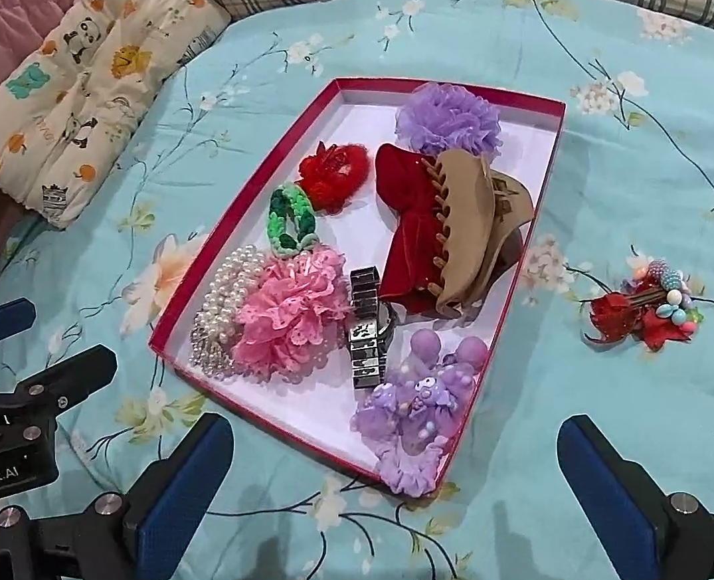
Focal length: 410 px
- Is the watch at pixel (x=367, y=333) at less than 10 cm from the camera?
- nope
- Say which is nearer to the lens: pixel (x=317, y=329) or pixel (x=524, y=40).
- pixel (x=317, y=329)
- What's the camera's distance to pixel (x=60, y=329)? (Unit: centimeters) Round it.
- 34 cm
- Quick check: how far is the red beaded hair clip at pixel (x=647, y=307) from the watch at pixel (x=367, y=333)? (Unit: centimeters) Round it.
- 16 cm
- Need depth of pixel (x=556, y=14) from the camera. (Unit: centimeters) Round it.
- 30 cm
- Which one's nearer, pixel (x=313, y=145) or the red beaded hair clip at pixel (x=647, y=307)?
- the red beaded hair clip at pixel (x=647, y=307)
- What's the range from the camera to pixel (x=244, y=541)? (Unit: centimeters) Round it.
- 19 cm
